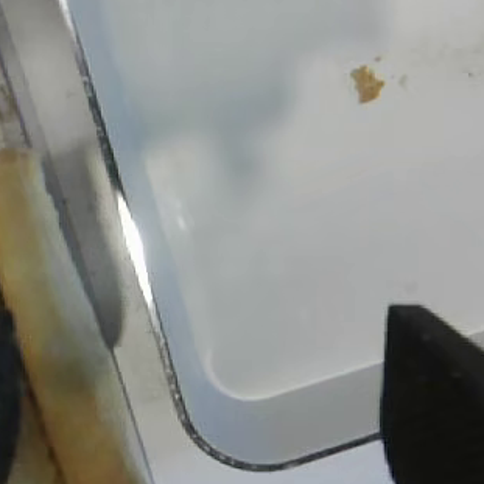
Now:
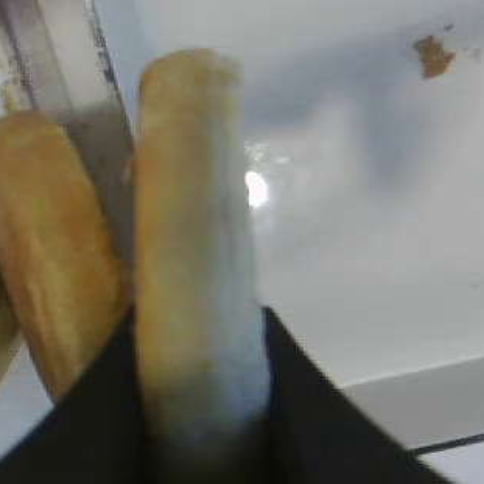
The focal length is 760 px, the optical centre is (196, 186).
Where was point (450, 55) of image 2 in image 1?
[380, 82]
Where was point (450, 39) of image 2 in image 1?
[380, 69]
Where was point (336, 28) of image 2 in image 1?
[284, 60]
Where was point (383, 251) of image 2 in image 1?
[330, 258]
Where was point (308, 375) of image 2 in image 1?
on the gripper
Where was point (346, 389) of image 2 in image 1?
[301, 389]
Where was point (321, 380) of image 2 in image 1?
on the gripper
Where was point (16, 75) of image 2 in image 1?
out of view
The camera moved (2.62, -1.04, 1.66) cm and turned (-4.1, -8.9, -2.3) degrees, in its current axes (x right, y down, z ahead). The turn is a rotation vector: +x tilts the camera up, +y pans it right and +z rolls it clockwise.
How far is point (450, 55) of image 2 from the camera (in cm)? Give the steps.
Same point in image 1: (380, 82)
Lens distortion: small
Corrected for the turn = (380, 82) rotated by (4.1, 8.9, 2.3) degrees = (520, 29)
Parallax in x = 520 - 450 = 70 px
Pixels from centre = 520 - 196 = 324 px
Depth = (focal length * move right - pixels from centre * move ahead) / parallax = (760 * 2.62 - 324 * 1.66) / 70 = (1991.2 - 537.84) / 70 = 1453.36 / 70 = 20.8 cm
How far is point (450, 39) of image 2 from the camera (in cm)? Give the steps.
Same point in image 1: (380, 69)
Lens distortion: small
Corrected for the turn = (380, 69) rotated by (4.1, 8.9, 2.3) degrees = (521, 15)
Parallax in x = 521 - 450 = 71 px
Pixels from centre = 521 - 196 = 325 px
Depth = (focal length * move right - pixels from centre * move ahead) / parallax = (760 * 2.62 - 325 * 1.66) / 71 = (1991.2 - 539.5) / 71 = 1451.7 / 71 = 20.4 cm
